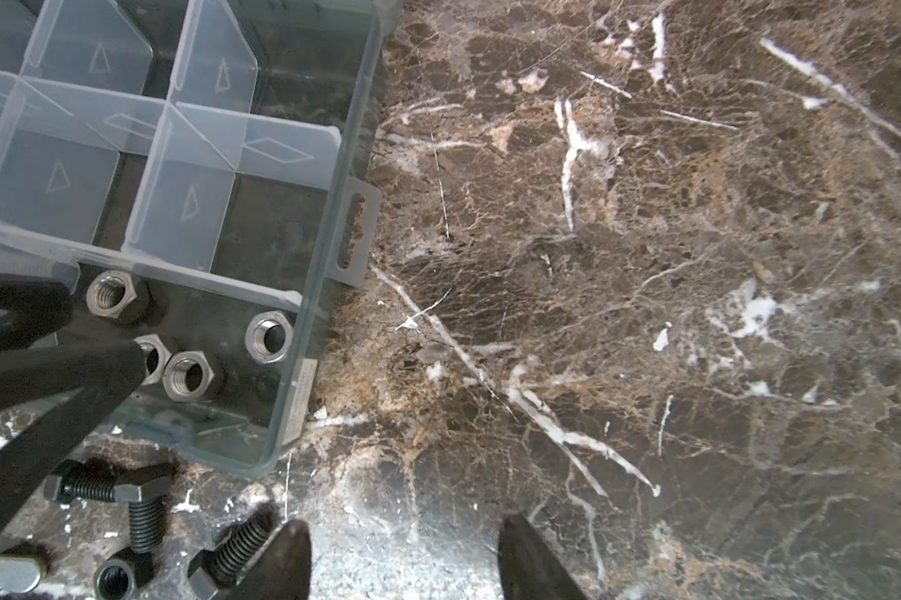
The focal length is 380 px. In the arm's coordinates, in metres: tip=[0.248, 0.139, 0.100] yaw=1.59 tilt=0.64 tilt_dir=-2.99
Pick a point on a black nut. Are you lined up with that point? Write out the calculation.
Black nut: at (115, 581)
Where the gripper would land if lowered straight down: (422, 466)
Error right in the image ≈ -0.149 m
Error up in the image ≈ -0.050 m
Image right, in the arm's axes = (cos(yaw), sin(yaw)) = (cos(1.59), sin(1.59)) = (-0.019, 1.000)
Image up, in the arm's axes = (-sin(yaw), cos(yaw)) = (-1.000, -0.019)
Move = error right · image right + error up · image up = -0.149 · (-0.019, 1.000) + (-0.050) · (-1.000, -0.019) = (0.053, -0.148) m
New position = tip + move = (0.248, 0.139) + (0.053, -0.148) = (0.301, -0.009) m
Length of the move = √(0.053² + (-0.148)²) = 0.157 m
Lined up (within 0.02 m)? 0.157 ≥ 0.02, so no
